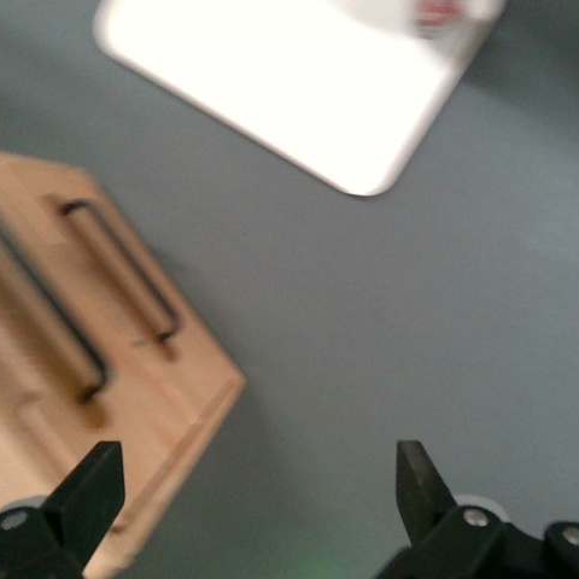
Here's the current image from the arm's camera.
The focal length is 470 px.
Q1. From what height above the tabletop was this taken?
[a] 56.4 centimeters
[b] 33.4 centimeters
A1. a

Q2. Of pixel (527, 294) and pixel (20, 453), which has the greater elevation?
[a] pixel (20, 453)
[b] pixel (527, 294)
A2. a

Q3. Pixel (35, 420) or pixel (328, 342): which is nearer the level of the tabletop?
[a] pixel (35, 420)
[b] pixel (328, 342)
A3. b

